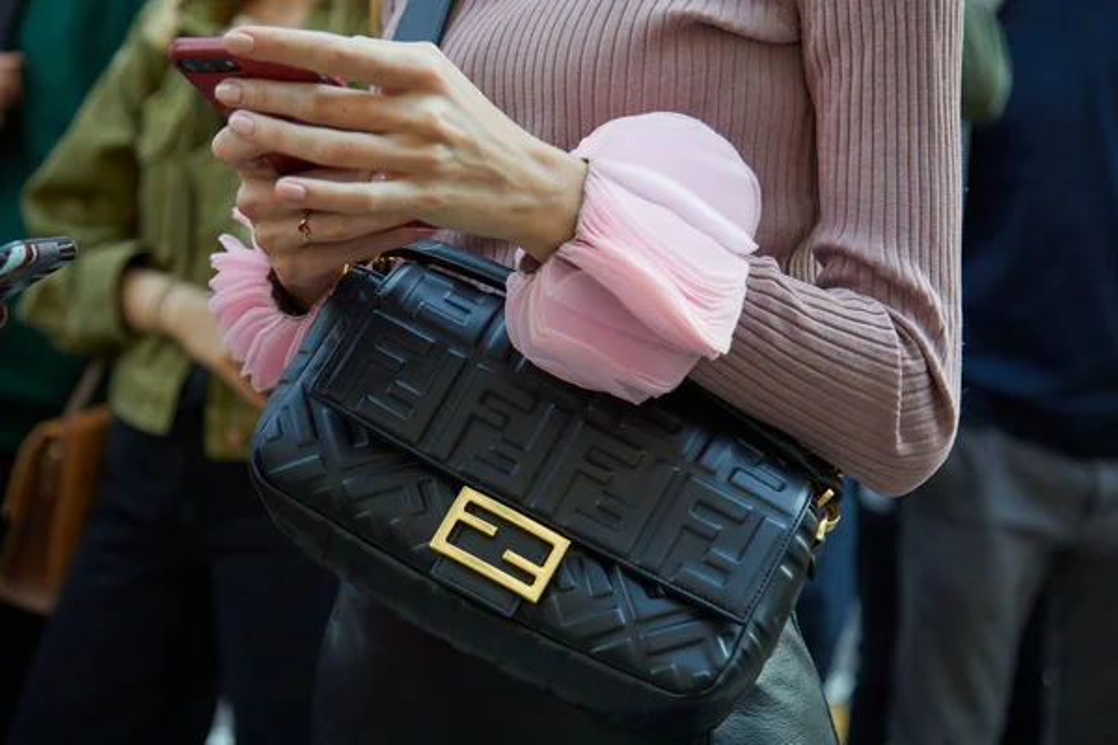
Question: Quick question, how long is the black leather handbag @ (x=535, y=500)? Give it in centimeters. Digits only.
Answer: 24.7

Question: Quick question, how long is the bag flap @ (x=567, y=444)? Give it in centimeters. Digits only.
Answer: 23.2

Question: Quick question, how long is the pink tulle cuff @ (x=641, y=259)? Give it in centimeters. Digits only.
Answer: 12.5

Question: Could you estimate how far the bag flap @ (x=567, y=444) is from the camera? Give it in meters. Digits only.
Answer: 0.850

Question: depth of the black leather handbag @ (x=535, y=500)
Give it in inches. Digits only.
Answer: 33.0

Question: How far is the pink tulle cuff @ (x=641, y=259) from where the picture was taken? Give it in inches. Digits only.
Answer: 31.7

